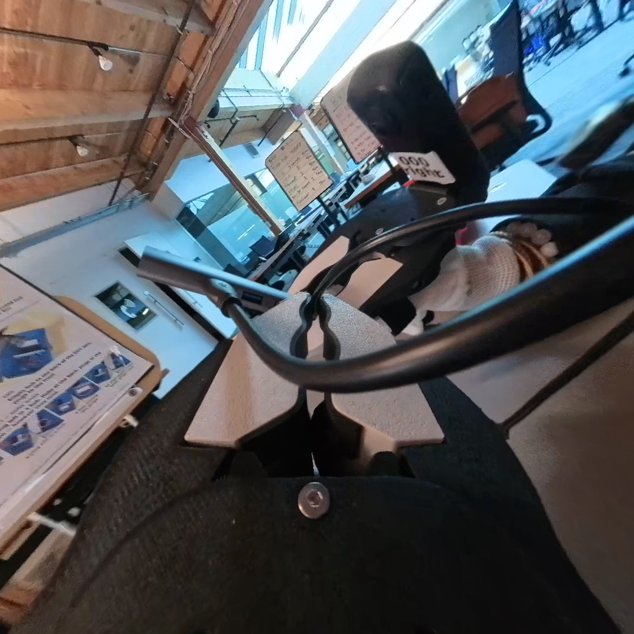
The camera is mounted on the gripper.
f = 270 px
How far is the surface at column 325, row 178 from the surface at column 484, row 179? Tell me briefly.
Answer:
56.2 inches or so.
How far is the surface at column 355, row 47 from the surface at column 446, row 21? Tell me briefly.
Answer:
59.3 inches or so.
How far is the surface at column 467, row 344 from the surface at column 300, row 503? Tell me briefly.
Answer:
1.6 inches or so.
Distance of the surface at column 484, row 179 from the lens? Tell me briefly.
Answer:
The camera is 6.9 inches from the surface at column 484, row 179.
